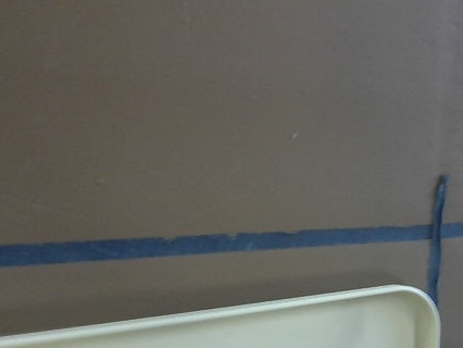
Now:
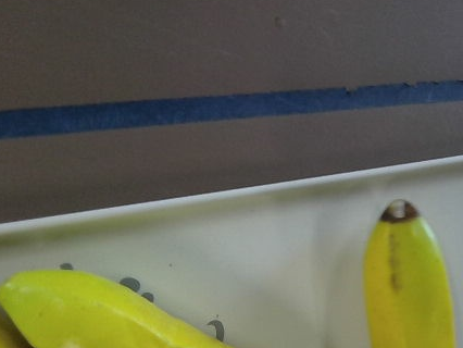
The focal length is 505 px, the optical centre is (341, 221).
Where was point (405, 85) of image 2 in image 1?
[226, 236]
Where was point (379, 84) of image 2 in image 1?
[199, 235]
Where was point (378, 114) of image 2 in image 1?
[195, 261]
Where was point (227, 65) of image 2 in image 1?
[43, 218]
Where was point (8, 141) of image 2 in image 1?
out of view
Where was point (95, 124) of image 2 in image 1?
out of view
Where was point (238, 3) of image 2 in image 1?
[60, 164]
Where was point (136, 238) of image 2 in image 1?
out of view
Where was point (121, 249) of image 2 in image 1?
out of view
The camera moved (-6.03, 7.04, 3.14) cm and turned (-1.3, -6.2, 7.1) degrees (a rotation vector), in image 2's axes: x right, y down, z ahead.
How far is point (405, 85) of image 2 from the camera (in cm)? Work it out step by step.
Match in image 1: (226, 236)
Lens distortion: small
Without the rotation = (226, 236) rotated by (1.3, 6.2, -7.1) degrees = (284, 235)
Shift in y = 235 − 85 = 150 px
Pixels from centre = 235 − 221 = 14 px
Depth = (focal length × move down − pixels from centre × move ahead) ÷ shift = (505 × 7.04 − 14 × 3.14) ÷ 150 = (3555.2 − 43.96) ÷ 150 = 3511.24 ÷ 150 = 23.4 cm
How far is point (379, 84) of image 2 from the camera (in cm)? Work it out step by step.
Match in image 1: (199, 235)
Lens distortion: small
Without the rotation = (199, 235) rotated by (1.3, 6.2, -7.1) degrees = (258, 237)
Shift in y = 237 − 84 = 153 px
Pixels from centre = 237 − 221 = 16 px
Depth = (focal length × move down − pixels from centre × move ahead) ÷ shift = (505 × 7.04 − 16 × 3.14) ÷ 153 = (3555.2 − 50.24) ÷ 153 = 3504.96 ÷ 153 = 22.9 cm
